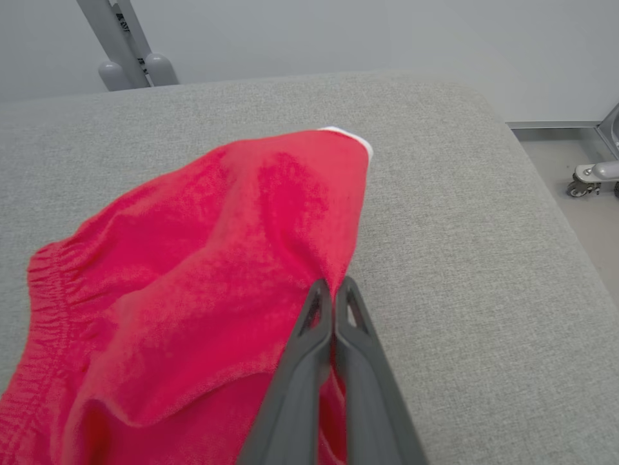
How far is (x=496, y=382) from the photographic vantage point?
6.37 inches

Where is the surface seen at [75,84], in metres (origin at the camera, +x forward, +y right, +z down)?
(0.544, -0.378, -0.239)

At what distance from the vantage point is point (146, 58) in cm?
53.1

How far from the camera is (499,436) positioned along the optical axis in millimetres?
148

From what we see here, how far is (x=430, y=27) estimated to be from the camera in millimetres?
513

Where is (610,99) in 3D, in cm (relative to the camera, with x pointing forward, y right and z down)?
(63.6, 63.9, -28.4)

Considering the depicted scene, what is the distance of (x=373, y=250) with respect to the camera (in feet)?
0.674

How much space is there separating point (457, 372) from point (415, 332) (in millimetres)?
31

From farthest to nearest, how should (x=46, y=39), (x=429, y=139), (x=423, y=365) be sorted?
(x=46, y=39), (x=429, y=139), (x=423, y=365)

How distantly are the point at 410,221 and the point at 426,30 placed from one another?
0.448 m

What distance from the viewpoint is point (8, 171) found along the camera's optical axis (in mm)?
259

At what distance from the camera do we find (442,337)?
0.176 meters

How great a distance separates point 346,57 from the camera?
547mm

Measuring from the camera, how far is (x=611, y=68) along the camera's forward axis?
57.8 centimetres

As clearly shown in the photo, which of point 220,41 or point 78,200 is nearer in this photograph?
point 78,200

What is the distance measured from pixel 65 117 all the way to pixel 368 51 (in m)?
0.442

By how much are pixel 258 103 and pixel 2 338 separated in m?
0.234

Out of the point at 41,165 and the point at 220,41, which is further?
the point at 220,41

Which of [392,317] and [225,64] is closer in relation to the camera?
[392,317]

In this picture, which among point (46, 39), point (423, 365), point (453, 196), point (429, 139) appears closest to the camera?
point (423, 365)

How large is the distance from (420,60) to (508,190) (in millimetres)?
416

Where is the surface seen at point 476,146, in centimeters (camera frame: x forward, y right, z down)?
(25.9, 13.7, -7.1)

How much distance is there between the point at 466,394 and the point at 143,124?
0.312 metres
